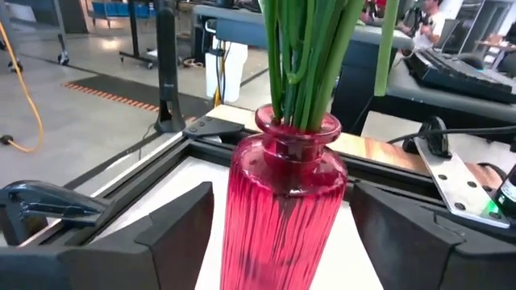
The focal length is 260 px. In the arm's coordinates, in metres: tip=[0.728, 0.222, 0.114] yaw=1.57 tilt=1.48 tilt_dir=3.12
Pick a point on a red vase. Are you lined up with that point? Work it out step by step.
Red vase: pixel (284, 205)
Where the gripper would land if it went straight down: (284, 192)
Offset right in the picture: about -0.003 m
Offset up in the picture: about -0.016 m
Picture right, in the arm's axes = (cos(yaw), sin(yaw)) = (cos(1.57), sin(1.57)) = (0.001, 1.000)
Picture up, in the arm's axes = (-sin(yaw), cos(yaw)) = (-1.000, 0.001)
Move = offset right * picture right + offset up * picture up = -0.003 * (0.001, 1.000) + (-0.016) * (-1.000, 0.001) = (0.016, -0.003) m
Target = tip + move = (0.728, 0.222) + (0.016, -0.003) = (0.744, 0.219) m
Distance to move = sqrt(0.016^2 + (-0.003)^2) = 0.016 m
Lined up (within 0.02 m)? 0.016 < 0.02, so yes
